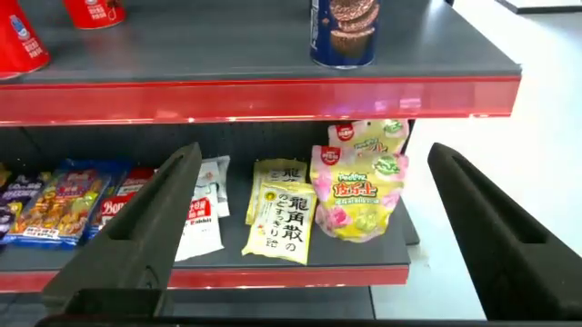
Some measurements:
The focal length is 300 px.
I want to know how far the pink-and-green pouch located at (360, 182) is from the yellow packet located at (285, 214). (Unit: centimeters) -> The yellow packet located at (285, 214) lies at a distance from the pink-and-green pouch located at (360, 182) of about 19 cm.
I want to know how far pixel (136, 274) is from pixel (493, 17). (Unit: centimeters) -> Pixel (493, 17) lies at a distance from pixel (136, 274) of about 337 cm.
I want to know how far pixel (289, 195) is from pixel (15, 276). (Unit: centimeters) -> Pixel (15, 276) lies at a distance from pixel (289, 195) of about 58 cm.
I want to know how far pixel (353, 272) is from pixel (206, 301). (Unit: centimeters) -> Pixel (206, 301) lies at a distance from pixel (353, 272) of about 58 cm.
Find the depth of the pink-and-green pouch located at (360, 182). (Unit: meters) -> The pink-and-green pouch located at (360, 182) is at a depth of 0.55 m.
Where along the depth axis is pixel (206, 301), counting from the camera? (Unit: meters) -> The distance between the lens and pixel (206, 301) is 0.96 m.
